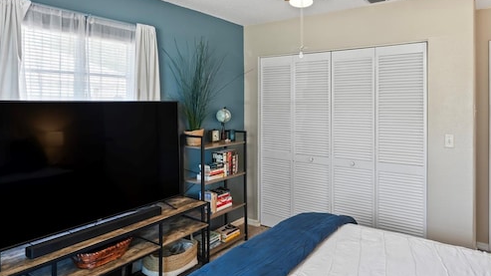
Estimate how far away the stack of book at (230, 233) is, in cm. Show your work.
Endpoints: (219, 238), (240, 228)
Physical span ≈ 23.7 cm
Span in pixels = √((240 − 219)² + (238 − 228)²) = 23 px
Focal length ≈ 330 px
Depth = focal length × physical span / span in pixels = 330 × 23.7 / 23 = 340.0 cm
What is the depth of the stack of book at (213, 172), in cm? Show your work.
Endpoints: (196, 176), (227, 172)
Physical span ≈ 31.0 cm
Span in pixels = √((227 − 196)² + (176 − 172)²) = 31 px
Depth = focal length × physical span / span in pixels = 330 × 31.0 / 31 = 330.0 cm
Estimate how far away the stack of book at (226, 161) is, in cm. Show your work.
Endpoints: (212, 160), (238, 160)
Physical span ≈ 27.5 cm
Span in pixels = 238 − 212 = 26 px
Depth = focal length × physical span / span in pixels = 330 × 27.5 / 26 = 349.0 cm
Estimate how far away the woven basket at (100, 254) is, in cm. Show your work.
Endpoints: (74, 262), (130, 243)
Physical span ≈ 36.9 cm
Span in pixels = √((130 − 74)² + (262 − 243)²) = 59 px
Depth = focal length × physical span / span in pixels = 330 × 36.9 / 59 = 206.4 cm
